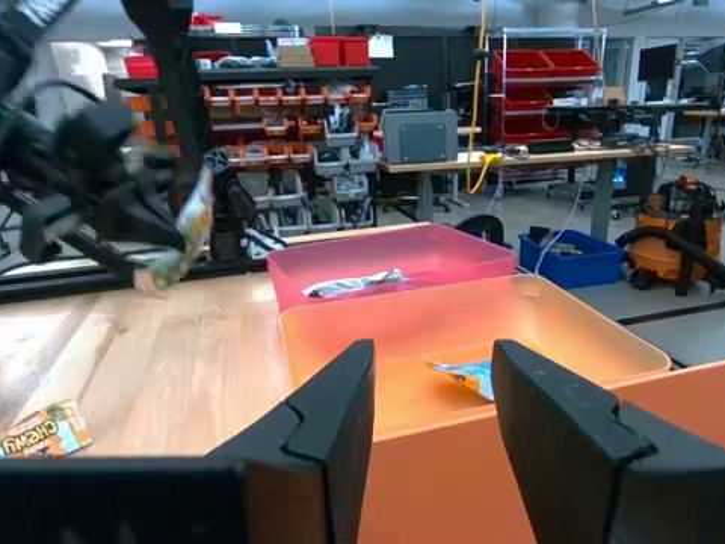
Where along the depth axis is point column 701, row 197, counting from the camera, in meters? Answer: The camera is 2.389 m from point column 701, row 197.
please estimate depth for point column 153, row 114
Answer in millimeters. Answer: It's about 2521 mm away.
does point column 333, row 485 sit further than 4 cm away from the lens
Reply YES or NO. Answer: YES
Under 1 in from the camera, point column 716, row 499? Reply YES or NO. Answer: NO
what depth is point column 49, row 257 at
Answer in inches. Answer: Estimated at 16.7 in.
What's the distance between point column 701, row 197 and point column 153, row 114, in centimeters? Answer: It's about 280.9 cm.
